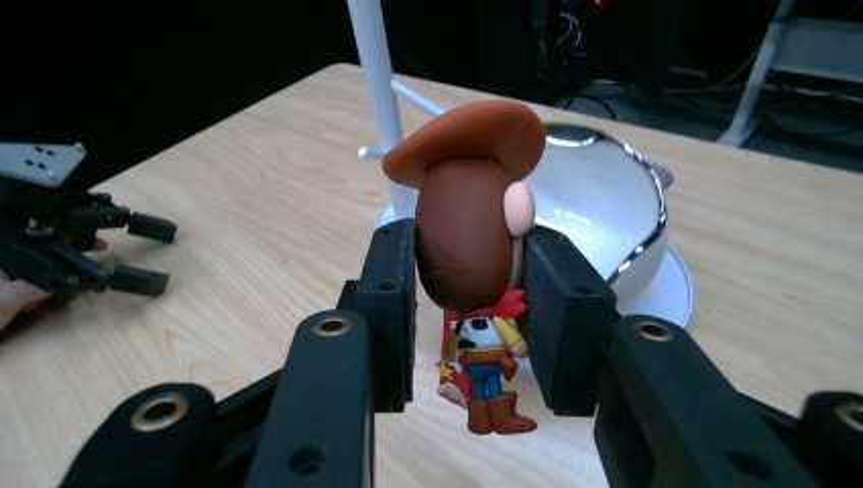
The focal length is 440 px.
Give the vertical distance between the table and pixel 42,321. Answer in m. It's 0.000 meters up.
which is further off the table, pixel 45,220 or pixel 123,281 Pixel 45,220 is higher.
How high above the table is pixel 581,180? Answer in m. It's 0.070 meters up.
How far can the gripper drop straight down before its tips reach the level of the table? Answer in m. The tips are 0.177 meters up.
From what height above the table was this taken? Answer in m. It's 0.259 meters up.
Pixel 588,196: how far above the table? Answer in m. Its height is 0.060 meters.
